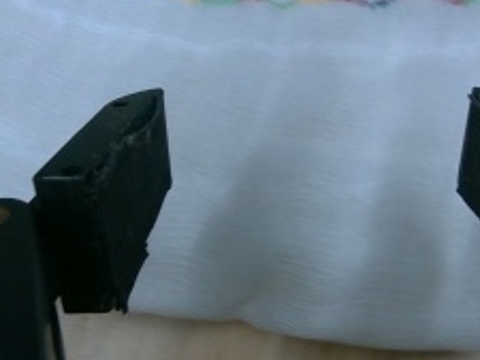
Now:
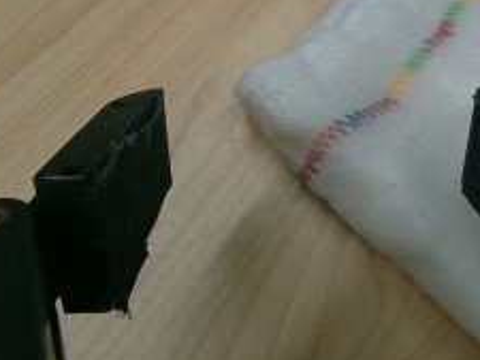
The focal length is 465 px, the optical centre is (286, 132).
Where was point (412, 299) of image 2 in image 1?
out of view
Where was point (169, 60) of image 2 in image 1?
out of view
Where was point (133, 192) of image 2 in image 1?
on the gripper
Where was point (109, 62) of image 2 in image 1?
out of view
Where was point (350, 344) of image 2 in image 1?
out of view
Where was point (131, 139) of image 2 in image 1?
on the gripper
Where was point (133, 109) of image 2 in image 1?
on the gripper
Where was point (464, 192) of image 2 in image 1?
on the gripper
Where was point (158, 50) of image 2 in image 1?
out of view
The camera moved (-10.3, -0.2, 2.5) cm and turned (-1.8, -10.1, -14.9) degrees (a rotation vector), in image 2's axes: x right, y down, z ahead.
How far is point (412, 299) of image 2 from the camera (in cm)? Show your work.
Same point in image 1: out of view, so can't triangulate
Depth: about 11.5 cm
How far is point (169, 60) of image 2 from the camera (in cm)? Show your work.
Same point in image 1: out of view, so can't triangulate
Depth: about 15.1 cm
